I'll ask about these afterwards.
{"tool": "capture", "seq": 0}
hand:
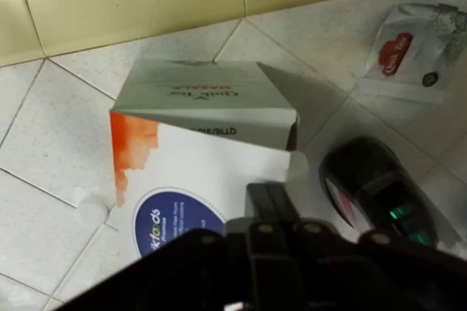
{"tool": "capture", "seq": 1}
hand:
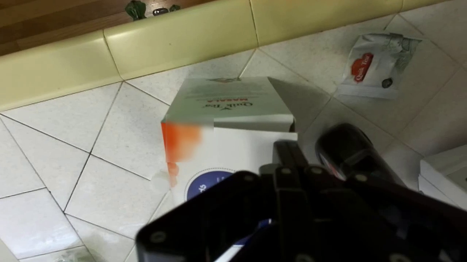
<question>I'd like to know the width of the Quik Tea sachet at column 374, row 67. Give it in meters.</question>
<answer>0.065 m.</answer>
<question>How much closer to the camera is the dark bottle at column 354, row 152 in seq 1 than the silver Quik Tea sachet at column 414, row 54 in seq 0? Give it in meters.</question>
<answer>0.044 m.</answer>
